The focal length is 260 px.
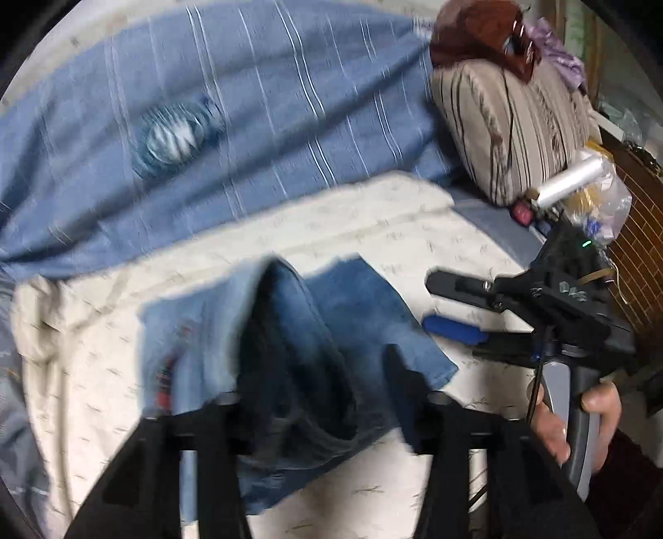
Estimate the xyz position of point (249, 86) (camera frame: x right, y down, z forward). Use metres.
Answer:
(-0.131, -0.322, 0.303)

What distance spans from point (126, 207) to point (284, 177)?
0.868 feet

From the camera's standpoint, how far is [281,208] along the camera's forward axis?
386 millimetres

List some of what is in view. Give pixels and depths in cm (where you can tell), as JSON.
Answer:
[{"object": "blue checked duvet", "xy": [249, 125], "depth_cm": 33.1}, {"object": "striped pillow", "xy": [518, 137], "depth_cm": 34.7}, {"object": "cream bed cover", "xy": [373, 216], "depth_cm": 36.8}, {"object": "plastic bag", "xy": [597, 199]}]

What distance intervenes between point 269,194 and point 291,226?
2.75 inches

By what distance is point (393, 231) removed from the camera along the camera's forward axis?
0.357m

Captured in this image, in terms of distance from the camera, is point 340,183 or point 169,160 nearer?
point 169,160

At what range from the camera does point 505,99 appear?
0.300 m

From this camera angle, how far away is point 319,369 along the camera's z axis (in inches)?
7.83

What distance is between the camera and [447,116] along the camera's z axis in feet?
1.293

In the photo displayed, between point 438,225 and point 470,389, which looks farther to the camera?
point 438,225

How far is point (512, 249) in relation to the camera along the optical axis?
0.357 metres

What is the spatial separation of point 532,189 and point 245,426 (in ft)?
2.188

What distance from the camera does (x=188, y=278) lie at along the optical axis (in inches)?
11.89

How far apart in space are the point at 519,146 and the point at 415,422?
56.9 cm

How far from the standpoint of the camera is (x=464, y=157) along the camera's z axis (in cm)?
44.4

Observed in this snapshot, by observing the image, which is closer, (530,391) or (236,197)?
(530,391)

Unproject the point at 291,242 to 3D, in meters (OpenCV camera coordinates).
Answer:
(-0.054, -0.058, 0.341)
